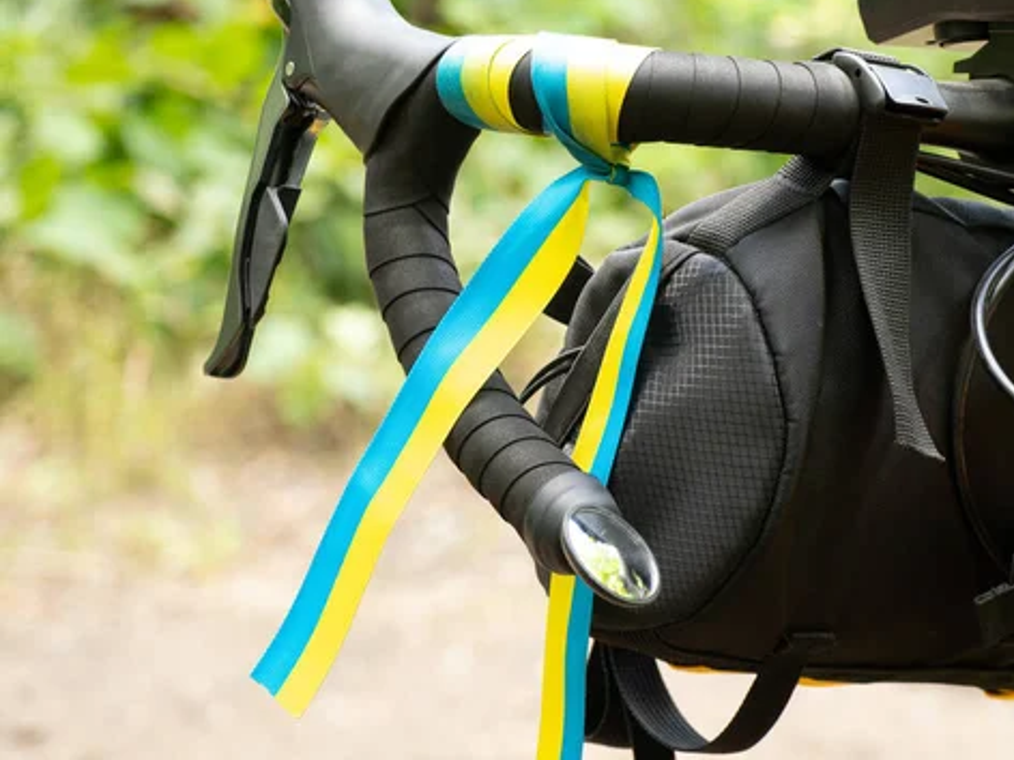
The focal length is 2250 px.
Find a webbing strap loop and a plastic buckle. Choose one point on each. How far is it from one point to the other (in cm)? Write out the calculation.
Webbing strap loop: at (888, 220), depth ≈ 77.5 cm
Plastic buckle: at (892, 86), depth ≈ 75.5 cm
Difference in the image plane ≈ 4.4 cm
Depth difference = 77.5 − 75.5 = 2.0 cm
Distance = √(difference in the image plane² + depth difference²) = √(4.4² + 2.0²) = 4.8 cm
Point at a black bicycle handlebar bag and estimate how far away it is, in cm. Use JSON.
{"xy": [819, 430], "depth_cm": 78.2}
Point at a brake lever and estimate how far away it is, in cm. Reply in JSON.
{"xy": [265, 213], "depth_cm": 82.8}
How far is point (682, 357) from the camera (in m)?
0.778
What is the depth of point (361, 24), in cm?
80.0
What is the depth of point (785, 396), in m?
0.773
